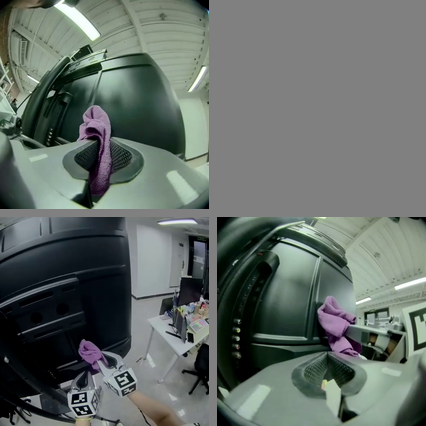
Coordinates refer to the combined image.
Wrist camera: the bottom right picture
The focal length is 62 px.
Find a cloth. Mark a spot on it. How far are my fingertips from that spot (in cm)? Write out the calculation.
Where the fingertips would meet: at (329, 349), depth: about 11.0 cm
Cloth: at (336, 325), depth: about 13.2 cm
Forward = object depth - fingertip depth = 13.2 - 11.0 = 2.2 cm
Right of the fingertips: about 1.7 cm
Down from the fingertips: about -4.5 cm
Total distance = sqrt(forward^2 + right^2 + down^2) = sqrt(2.2^2 + 1.7^2 + (-4.5)^2) = 5.3 cm
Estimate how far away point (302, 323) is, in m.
0.148
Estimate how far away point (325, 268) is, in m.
0.213
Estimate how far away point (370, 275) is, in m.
1.444
